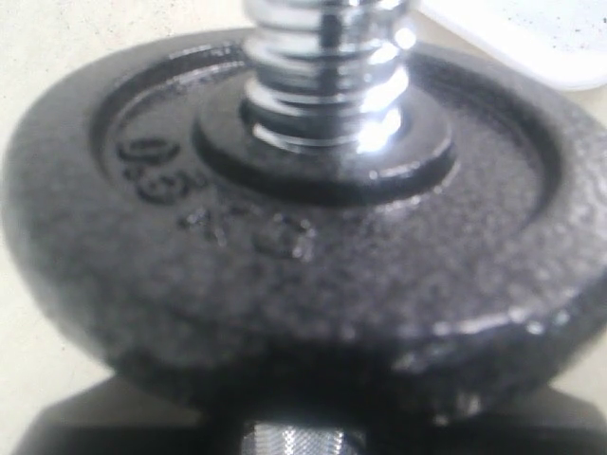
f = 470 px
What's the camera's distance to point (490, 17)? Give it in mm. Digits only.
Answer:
252
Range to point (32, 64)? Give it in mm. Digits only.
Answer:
303
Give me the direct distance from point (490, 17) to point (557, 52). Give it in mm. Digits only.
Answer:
38
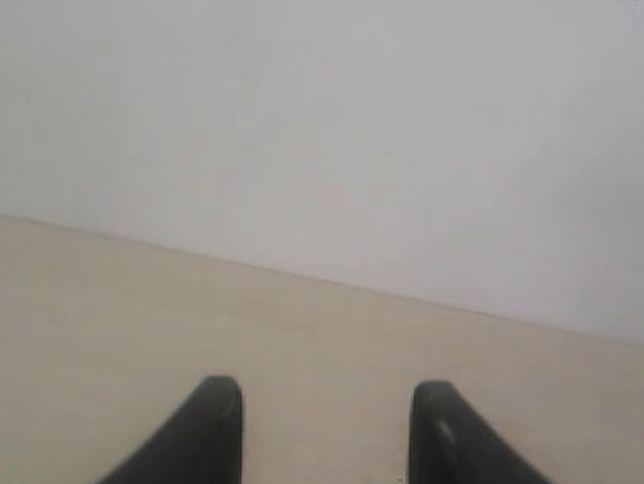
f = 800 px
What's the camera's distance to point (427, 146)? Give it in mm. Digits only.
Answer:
677
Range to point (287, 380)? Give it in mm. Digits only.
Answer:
561
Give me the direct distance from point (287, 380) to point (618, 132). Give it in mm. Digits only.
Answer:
340
